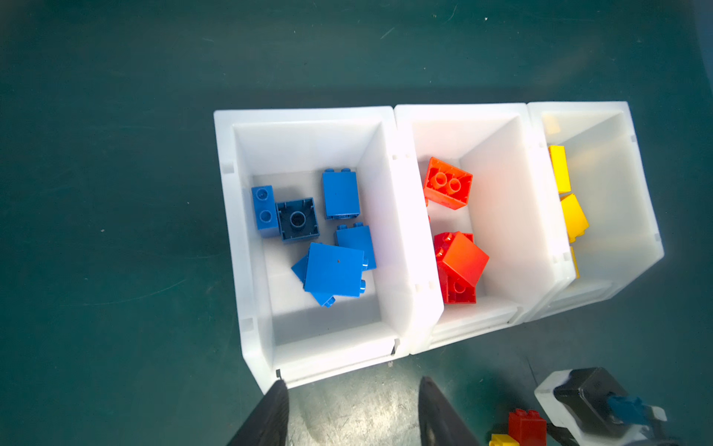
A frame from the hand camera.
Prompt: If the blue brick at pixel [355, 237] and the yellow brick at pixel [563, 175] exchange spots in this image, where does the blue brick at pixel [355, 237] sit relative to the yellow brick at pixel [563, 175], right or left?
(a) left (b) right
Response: (b)

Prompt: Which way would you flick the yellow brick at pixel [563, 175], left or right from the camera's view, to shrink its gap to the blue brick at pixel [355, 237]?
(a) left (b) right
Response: (a)

